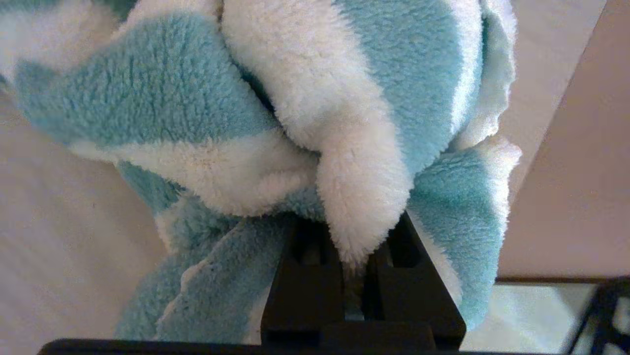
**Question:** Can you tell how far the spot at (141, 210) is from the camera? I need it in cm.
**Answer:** 18.5 cm

